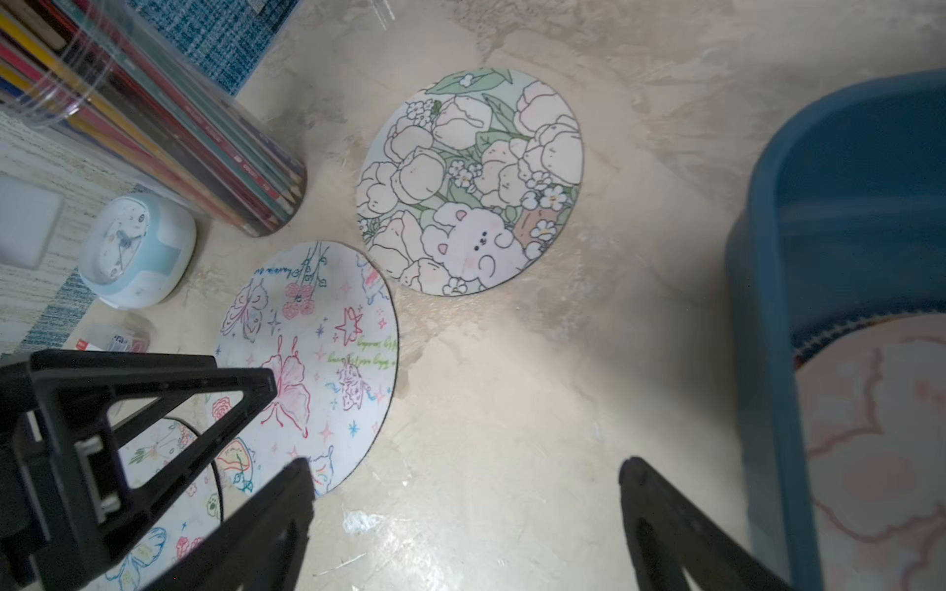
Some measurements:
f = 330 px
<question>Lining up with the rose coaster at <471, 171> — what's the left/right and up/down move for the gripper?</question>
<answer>right 0.1cm, up 5.2cm</answer>
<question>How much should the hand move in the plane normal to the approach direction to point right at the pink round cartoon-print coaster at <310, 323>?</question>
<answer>left 12.6cm, down 5.0cm</answer>
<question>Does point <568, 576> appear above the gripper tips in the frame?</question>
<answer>no</answer>
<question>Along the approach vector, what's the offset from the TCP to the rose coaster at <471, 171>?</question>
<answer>approximately 20.6cm</answer>
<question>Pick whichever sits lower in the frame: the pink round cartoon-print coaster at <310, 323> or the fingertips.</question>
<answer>the fingertips</answer>
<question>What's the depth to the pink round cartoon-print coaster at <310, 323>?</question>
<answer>approximately 26.3cm</answer>
